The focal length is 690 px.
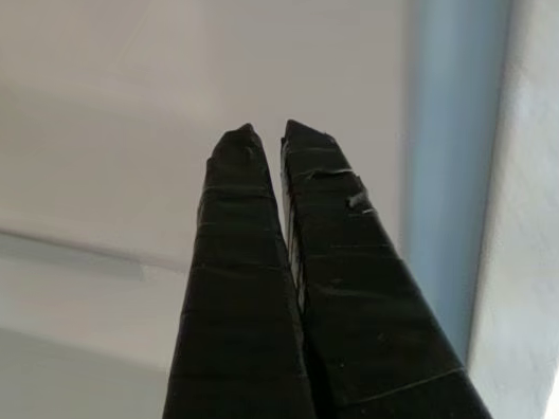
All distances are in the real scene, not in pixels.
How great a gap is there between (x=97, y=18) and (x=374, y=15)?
12.1 cm

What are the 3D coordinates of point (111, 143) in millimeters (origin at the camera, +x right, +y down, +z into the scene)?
(-85, -33, 335)

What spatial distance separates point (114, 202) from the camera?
1.173 feet

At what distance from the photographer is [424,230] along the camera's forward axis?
30.1 centimetres

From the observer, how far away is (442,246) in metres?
0.300

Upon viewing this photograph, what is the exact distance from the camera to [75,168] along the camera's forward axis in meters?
0.354

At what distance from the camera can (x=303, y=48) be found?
272 millimetres

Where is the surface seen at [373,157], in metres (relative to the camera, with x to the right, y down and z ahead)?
(0.038, -0.022, 0.292)

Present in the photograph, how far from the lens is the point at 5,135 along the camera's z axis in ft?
1.170

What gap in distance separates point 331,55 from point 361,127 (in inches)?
1.32

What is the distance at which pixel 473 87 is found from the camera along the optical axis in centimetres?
25.0

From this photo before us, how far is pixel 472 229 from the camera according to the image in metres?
0.287

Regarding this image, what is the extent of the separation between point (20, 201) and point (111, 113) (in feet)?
0.329

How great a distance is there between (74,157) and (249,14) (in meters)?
0.134

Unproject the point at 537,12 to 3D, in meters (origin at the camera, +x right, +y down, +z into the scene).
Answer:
(0.080, -0.062, 0.218)

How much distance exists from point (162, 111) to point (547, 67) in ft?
0.545

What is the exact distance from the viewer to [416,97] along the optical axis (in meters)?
0.268

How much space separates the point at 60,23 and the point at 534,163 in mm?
206
